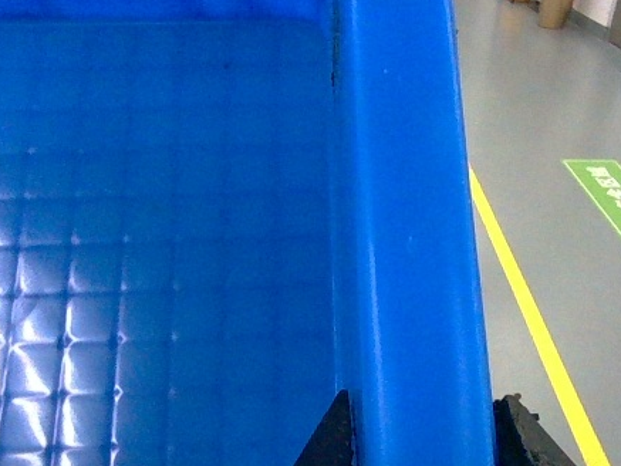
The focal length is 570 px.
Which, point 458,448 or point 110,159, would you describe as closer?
point 458,448

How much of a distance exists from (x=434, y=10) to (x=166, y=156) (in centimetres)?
19.0

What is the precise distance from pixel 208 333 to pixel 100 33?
0.491 ft

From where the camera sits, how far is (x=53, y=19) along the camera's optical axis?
0.915 feet

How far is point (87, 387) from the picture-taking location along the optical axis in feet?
0.747

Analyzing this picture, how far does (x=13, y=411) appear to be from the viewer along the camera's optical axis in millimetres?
227

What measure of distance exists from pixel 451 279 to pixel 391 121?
0.96 inches

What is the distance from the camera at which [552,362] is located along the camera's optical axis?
1579 millimetres

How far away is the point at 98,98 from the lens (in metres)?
0.270

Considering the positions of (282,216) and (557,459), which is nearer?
(557,459)

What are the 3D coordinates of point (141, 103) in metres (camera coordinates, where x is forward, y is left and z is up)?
(0.268, 0.075, 0.058)

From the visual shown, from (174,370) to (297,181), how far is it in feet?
0.309

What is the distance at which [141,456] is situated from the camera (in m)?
0.216

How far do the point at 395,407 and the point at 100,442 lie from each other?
183 millimetres

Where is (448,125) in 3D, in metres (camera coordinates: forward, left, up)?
(0.081, -0.020, 0.015)

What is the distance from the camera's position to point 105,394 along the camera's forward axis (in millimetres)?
226

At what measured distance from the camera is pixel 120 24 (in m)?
0.278

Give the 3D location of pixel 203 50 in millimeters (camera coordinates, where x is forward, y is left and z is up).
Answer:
(272, 48, 83)

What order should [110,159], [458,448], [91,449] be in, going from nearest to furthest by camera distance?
[458,448]
[91,449]
[110,159]

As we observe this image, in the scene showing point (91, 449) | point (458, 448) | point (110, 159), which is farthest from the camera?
point (110, 159)

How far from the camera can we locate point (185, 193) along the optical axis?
254mm

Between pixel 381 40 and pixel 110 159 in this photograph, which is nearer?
pixel 381 40

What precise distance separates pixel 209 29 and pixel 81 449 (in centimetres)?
18.9
